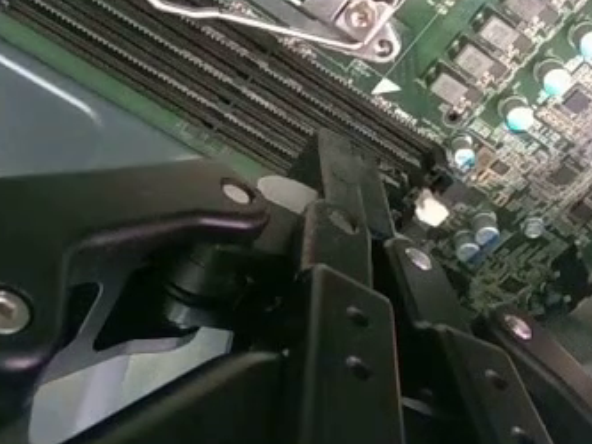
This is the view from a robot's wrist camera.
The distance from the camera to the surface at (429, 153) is 0.224 metres.
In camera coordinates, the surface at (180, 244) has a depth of 0.102 metres.
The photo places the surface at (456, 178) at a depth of 0.216 metres.
